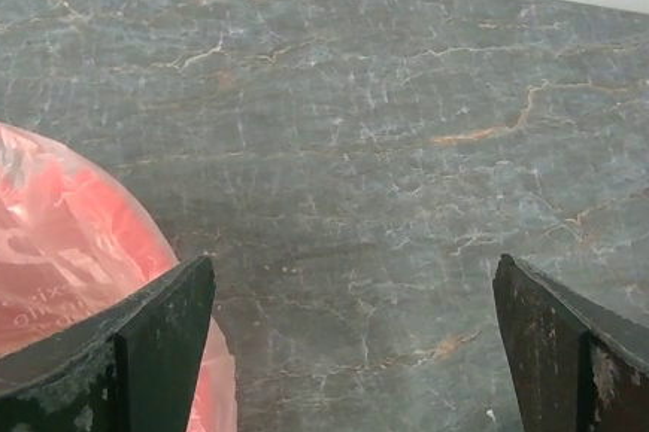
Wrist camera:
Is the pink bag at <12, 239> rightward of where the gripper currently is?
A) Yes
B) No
B) No

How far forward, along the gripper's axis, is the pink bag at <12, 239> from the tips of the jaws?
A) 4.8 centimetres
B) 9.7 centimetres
B) 9.7 centimetres

